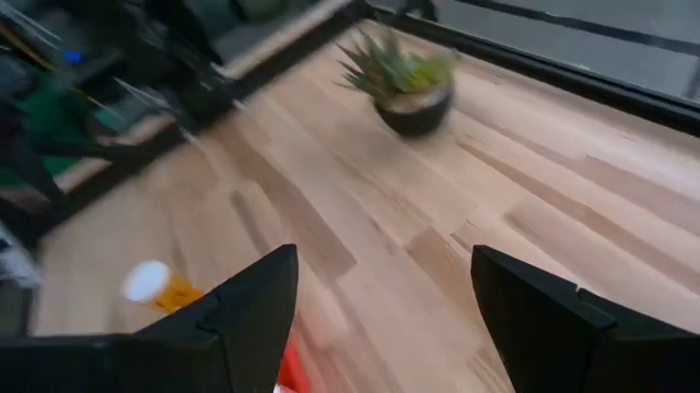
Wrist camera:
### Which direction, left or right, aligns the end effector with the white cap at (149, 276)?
To center on the white cap at (149, 276), the arm must translate left.

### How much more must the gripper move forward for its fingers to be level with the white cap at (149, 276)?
In the pointing direction, the distance still to close between the jaws and the white cap at (149, 276) is 8.6 inches.

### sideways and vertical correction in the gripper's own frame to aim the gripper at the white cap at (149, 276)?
To center the white cap at (149, 276) on the tool axis, the gripper moves 9.0 inches to the left and 6.0 inches down.

